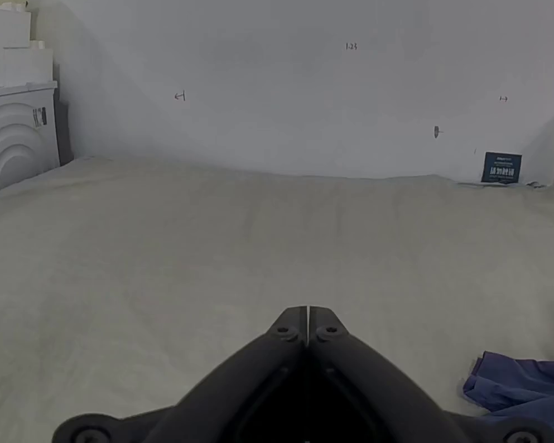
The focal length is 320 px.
<question>I'd like the distance from the camera to the spot at x=104, y=265. Give it in cm. Roughly is fine. Digits only.</question>
<answer>52</answer>
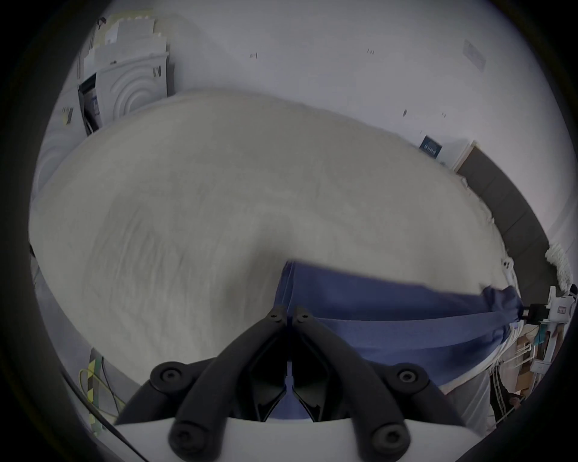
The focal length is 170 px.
<question>I'd like the distance from the camera to the spot at x=340, y=160. Give it in cm. Roughly is fine. Digits only.</question>
<answer>37</answer>
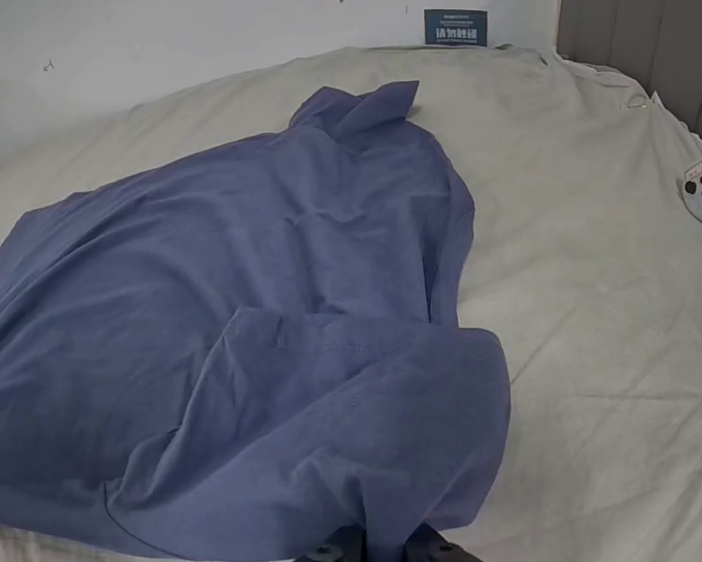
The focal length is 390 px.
<question>I'd like the distance from the camera to the spot at x=54, y=417. Give it in cm. Roughly is fine. Digits only.</question>
<answer>21</answer>
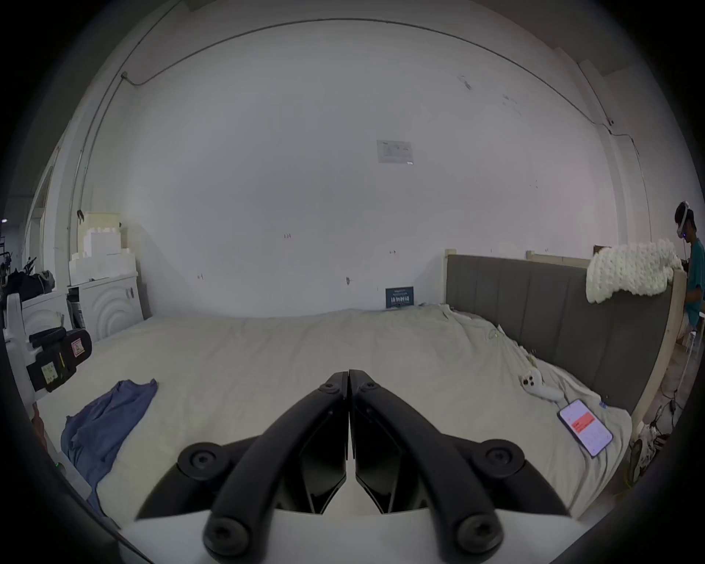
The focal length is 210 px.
<question>I'd like the distance from the camera to the spot at x=494, y=137. Give it in cm. Roughly is fine. Digits only.</question>
<answer>111</answer>
